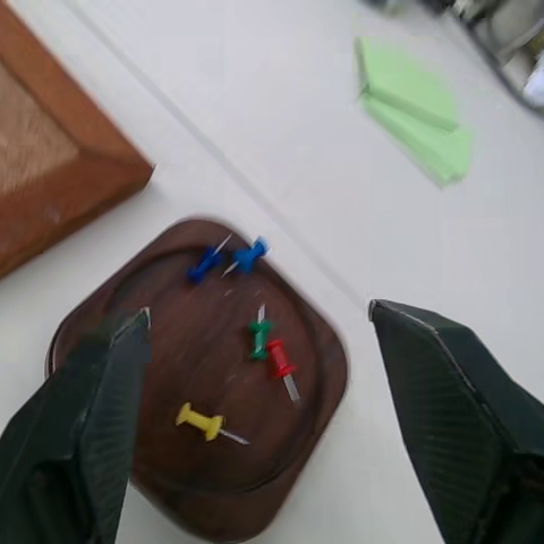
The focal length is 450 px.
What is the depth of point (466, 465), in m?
0.065
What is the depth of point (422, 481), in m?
0.078
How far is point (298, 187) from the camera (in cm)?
23.4
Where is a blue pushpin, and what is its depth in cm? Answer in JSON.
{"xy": [245, 257], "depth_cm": 18.4}
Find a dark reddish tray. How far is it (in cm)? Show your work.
Location: (222, 487)
Edges: (111, 278), (299, 474)
Apparent span = sqrt((299 - 111)^2 + (474 - 278)^2) = 272 px
Physical span ≈ 9.8 cm
Distance = focal length * physical span / apparent span = 450 * 9.8 / 272 = 16.2 cm
